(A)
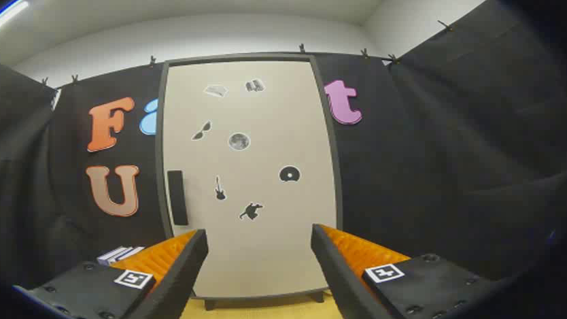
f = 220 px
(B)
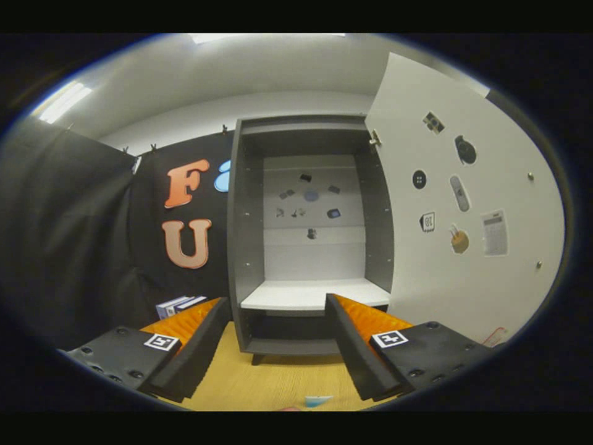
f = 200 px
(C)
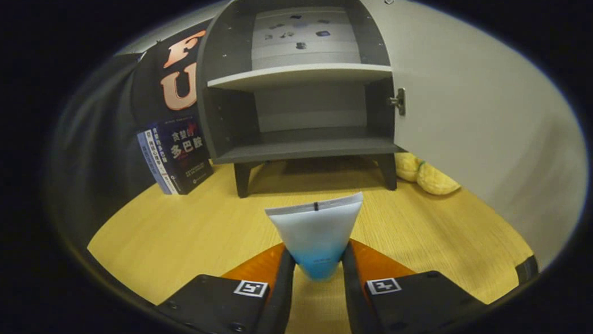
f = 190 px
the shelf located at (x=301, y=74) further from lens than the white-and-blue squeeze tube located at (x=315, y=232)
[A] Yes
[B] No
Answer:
A
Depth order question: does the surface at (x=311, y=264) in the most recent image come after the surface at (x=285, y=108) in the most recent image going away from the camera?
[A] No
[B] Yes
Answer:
A
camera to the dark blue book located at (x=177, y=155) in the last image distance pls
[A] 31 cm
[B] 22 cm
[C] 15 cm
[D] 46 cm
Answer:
D
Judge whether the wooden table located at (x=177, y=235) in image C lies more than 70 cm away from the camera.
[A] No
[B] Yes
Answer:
A
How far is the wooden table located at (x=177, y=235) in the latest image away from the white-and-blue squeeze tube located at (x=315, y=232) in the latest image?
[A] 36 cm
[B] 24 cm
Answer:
A
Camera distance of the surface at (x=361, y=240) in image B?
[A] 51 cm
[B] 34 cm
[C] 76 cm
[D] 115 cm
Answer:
C
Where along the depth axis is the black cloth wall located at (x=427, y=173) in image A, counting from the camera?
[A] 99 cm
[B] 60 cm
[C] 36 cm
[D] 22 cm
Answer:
A
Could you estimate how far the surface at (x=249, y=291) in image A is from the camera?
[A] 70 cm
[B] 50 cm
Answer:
B
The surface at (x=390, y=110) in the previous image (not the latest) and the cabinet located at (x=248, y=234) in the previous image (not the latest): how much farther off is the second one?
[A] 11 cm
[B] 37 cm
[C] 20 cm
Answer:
C
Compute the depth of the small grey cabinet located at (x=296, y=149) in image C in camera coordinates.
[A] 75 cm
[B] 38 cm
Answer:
B
